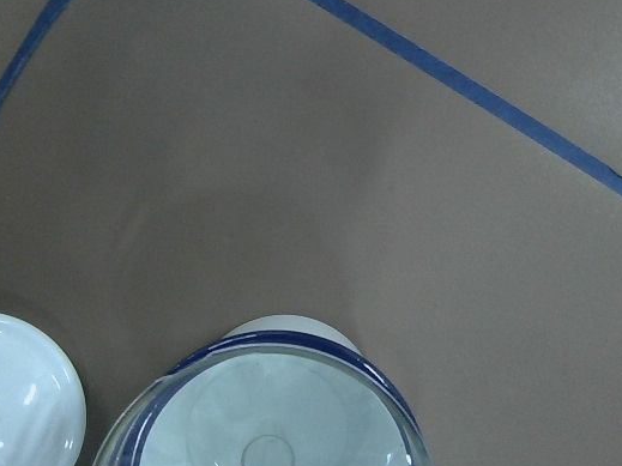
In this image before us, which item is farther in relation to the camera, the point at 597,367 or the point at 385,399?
the point at 597,367

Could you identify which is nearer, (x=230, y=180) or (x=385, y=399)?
(x=385, y=399)

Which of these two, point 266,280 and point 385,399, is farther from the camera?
point 266,280

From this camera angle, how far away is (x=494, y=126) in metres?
0.30

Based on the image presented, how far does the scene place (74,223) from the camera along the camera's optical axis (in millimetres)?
292

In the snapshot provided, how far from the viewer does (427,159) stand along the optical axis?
29.5 centimetres

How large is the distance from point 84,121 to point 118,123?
0.057 feet

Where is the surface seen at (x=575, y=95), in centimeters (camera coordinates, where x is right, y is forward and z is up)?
(14.1, 29.6, 7.3)

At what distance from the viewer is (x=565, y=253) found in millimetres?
295

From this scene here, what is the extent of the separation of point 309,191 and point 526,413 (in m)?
0.17

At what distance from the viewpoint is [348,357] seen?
0.662 feet

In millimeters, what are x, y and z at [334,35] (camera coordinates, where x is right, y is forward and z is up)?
(13, 296, 103)

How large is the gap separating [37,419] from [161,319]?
7.8 cm

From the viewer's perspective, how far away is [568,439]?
0.961 feet

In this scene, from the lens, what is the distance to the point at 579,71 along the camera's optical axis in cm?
29.7

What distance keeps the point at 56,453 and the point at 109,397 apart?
36 mm

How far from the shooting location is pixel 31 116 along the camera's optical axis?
29.3 cm

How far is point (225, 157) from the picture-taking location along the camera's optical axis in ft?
0.96

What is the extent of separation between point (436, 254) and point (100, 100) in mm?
193

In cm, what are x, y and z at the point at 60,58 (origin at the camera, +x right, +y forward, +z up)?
(-13.0, 29.4, 9.0)

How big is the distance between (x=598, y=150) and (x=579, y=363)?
11.4 centimetres
